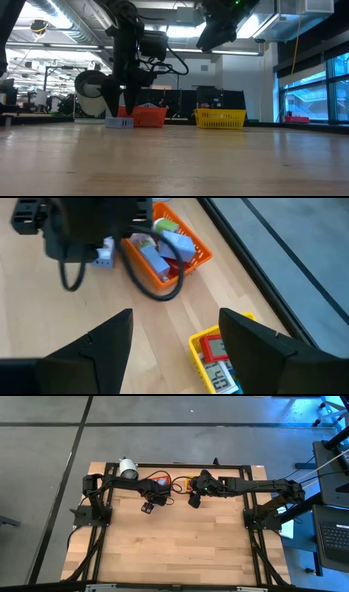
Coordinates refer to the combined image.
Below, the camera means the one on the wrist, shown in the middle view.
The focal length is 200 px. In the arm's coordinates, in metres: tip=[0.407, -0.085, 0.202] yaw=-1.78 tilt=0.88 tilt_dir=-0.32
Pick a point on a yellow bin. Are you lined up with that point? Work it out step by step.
Yellow bin: at (215, 354)
Going straight down, the gripper lands at: (148, 366)
Offset right in the image ≈ 0.088 m
Offset up in the image ≈ 0.010 m
Image right, in the arm's axes = (cos(yaw), sin(yaw)) = (cos(-1.78), sin(-1.78)) = (-0.208, -0.978)
Image up, in the arm's axes = (-sin(yaw), cos(yaw)) = (0.978, -0.208)
Move = offset right × image right + offset up × image up = 0.088 × (-0.208, -0.978) + 0.010 × (0.978, -0.208) = (-0.009, -0.088) m
Goal = tip + move = (0.407, -0.085) + (-0.009, -0.088) = (0.398, -0.173) m
Distance to move = √((-0.009)² + (-0.088)²) = 0.088 m
Lined up (within 0.02 m)? 0.088 ≥ 0.02, so no
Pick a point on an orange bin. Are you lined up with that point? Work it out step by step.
Orange bin: at (173, 252)
Going straight down, the gripper lands at: (148, 366)
Offset right in the image ≈ 0.031 m
Offset up in the image ≈ 0.168 m
Image right, in the arm's axes = (cos(yaw), sin(yaw)) = (cos(-1.78), sin(-1.78)) = (-0.208, -0.978)
Image up, in the arm's axes = (-sin(yaw), cos(yaw)) = (0.978, -0.208)
Move = offset right × image right + offset up × image up = 0.031 × (-0.208, -0.978) + 0.168 × (0.978, -0.208) = (0.158, -0.065) m
Goal = tip + move = (0.407, -0.085) + (0.158, -0.065) = (0.565, -0.150) m
Distance to move = √(0.158² + (-0.065)²) = 0.171 m
Lined up (within 0.02 m)? 0.171 ≥ 0.02, so no
